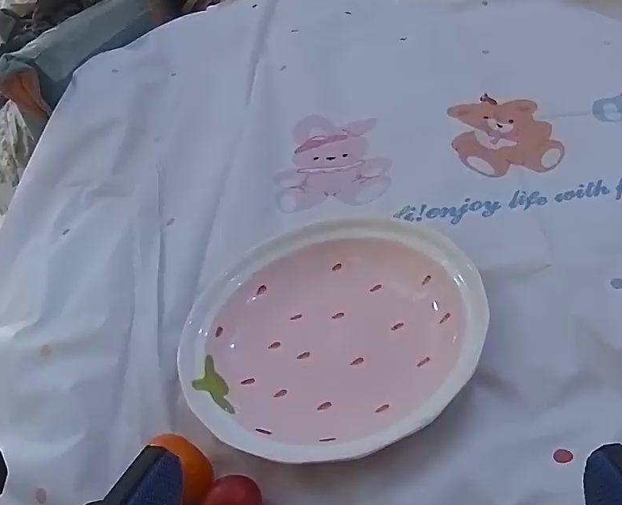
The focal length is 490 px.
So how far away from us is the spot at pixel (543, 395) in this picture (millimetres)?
240mm

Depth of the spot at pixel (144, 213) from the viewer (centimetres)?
46.8cm

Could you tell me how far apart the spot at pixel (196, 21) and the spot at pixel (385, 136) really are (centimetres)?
54.2cm

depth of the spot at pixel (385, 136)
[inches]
18.9in

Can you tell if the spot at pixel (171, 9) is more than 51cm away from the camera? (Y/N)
Y

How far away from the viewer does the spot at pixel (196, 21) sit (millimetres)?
816mm

